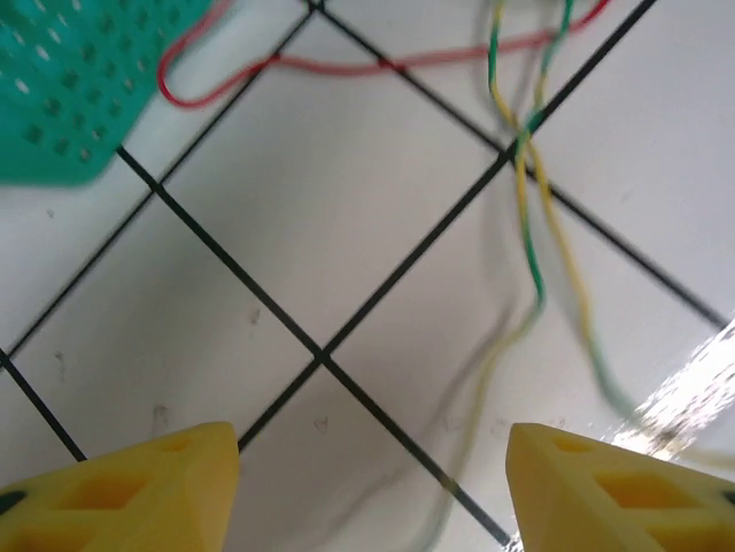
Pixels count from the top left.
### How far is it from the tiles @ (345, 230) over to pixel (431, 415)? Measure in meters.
0.074 m

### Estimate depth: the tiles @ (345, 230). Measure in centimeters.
17.2 cm

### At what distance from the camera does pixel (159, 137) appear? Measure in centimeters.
19.1 cm

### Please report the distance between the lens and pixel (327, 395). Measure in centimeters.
16.6 cm

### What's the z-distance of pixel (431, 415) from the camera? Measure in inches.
6.3 in

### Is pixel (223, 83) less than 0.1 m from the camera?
No

